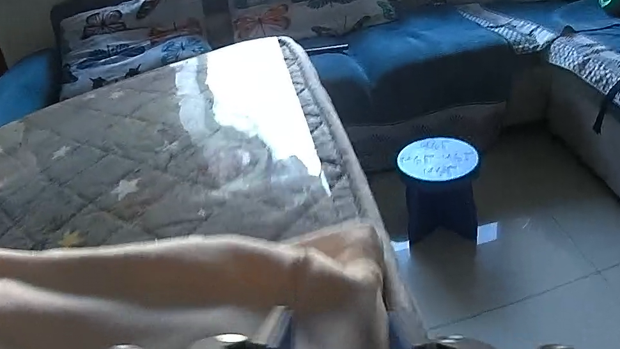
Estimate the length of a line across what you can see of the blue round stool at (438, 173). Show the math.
Actual span ≈ 22.8 cm
Edges: (437, 136), (440, 227)
Span in pixels = √((440 − 437)² + (227 − 136)²) = 91 px
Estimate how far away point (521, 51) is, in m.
1.323
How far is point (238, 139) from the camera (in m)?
0.346
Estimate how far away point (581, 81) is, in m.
1.172
